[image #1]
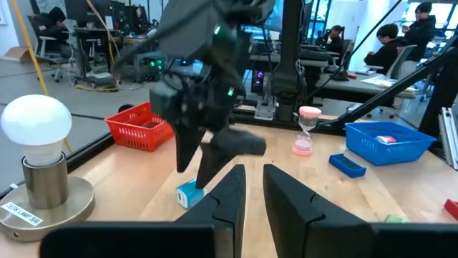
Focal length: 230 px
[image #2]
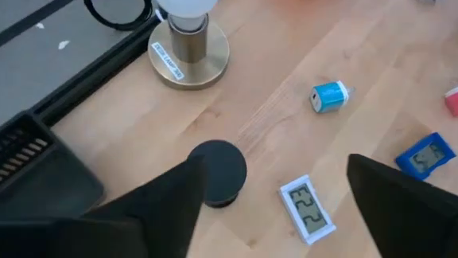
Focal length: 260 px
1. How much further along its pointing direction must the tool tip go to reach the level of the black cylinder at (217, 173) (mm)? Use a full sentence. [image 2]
The black cylinder at (217, 173) lies ahead of the gripper tips, along the gripper axis, by 65 millimeters.
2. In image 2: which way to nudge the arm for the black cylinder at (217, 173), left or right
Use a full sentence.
Measured against the claw, the black cylinder at (217, 173) lies left.
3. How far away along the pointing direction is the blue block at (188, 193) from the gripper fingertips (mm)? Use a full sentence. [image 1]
Looking down the gripper's axis, the fingertips are behind the blue block at (188, 193) by 170 millimeters.
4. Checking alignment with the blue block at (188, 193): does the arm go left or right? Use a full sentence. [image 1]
To grasp the blue block at (188, 193), the jaws have to slide left.
